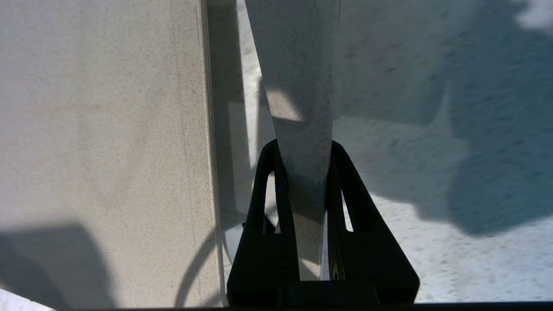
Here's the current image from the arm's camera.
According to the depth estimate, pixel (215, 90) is 15 cm from the camera.
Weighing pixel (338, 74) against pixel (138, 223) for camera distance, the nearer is pixel (338, 74).
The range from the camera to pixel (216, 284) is 17 cm.
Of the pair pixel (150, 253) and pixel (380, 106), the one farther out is pixel (150, 253).
